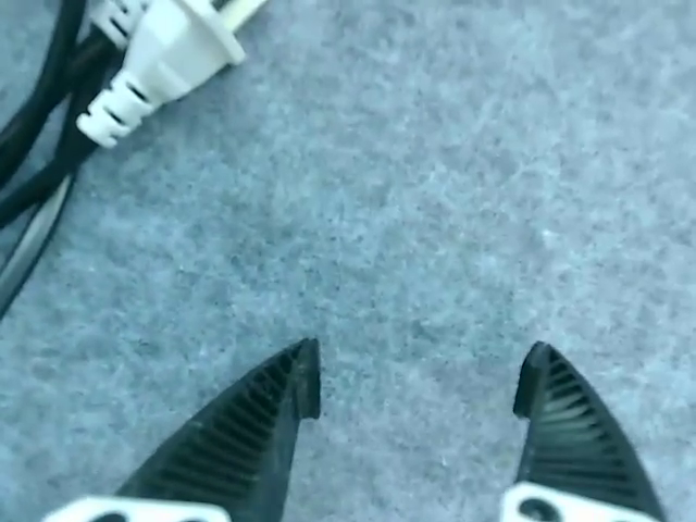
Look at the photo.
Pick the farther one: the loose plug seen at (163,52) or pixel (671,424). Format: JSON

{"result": "pixel (671,424)"}

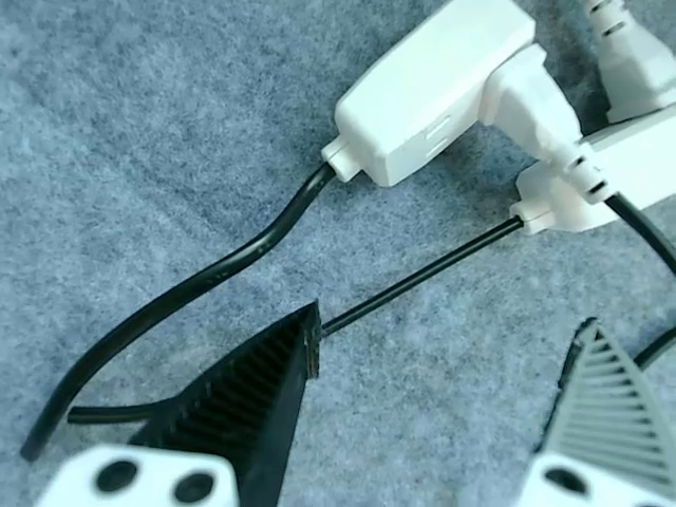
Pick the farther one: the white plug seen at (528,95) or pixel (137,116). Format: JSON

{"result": "pixel (137,116)"}

